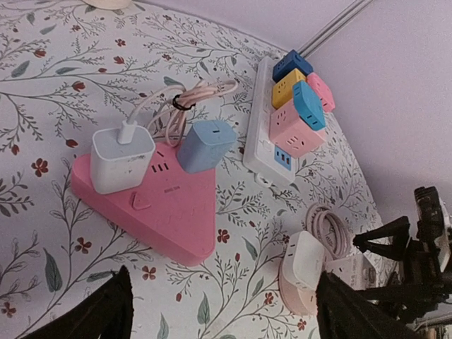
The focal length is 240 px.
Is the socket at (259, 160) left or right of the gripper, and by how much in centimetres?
Right: 4cm.

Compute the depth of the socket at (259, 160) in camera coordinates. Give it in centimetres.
About 30cm.

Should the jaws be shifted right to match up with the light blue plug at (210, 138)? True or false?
False.

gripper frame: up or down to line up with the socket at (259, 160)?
Down.

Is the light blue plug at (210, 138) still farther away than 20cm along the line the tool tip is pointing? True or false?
False.

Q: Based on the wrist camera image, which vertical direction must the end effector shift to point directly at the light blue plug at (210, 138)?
Up.

